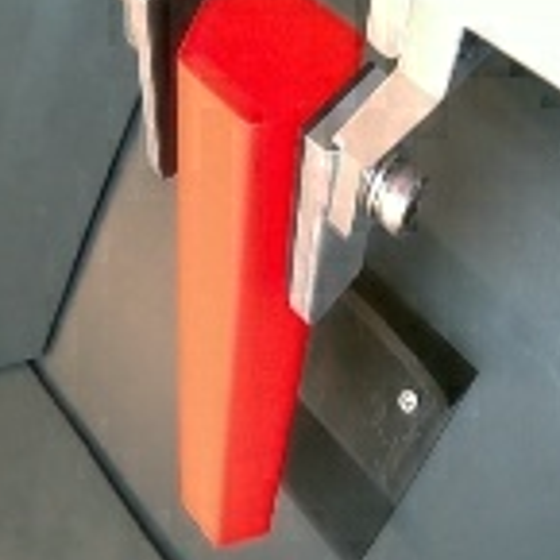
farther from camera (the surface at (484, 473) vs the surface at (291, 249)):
the surface at (484, 473)
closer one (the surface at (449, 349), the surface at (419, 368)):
the surface at (419, 368)
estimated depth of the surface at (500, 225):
0.340m
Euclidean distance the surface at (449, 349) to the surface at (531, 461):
0.062m
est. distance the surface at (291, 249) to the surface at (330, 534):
0.244m
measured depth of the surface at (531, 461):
0.337m
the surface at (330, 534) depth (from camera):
0.351m
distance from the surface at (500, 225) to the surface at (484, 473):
0.104m
